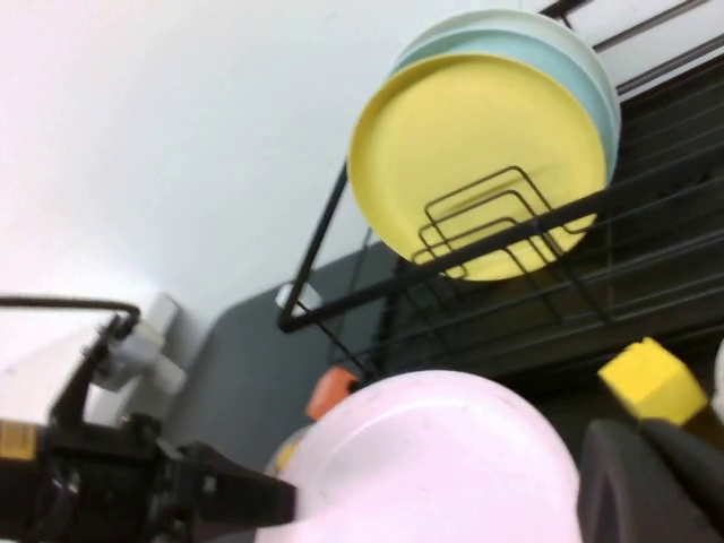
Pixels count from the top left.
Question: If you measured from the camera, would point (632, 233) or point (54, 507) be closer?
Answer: Point (54, 507).

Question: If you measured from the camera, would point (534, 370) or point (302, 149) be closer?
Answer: Point (534, 370).

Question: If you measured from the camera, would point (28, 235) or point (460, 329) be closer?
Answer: Point (460, 329).

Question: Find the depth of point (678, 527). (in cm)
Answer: 8.4 centimetres.

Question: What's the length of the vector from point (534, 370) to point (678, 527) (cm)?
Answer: 41.8 centimetres.

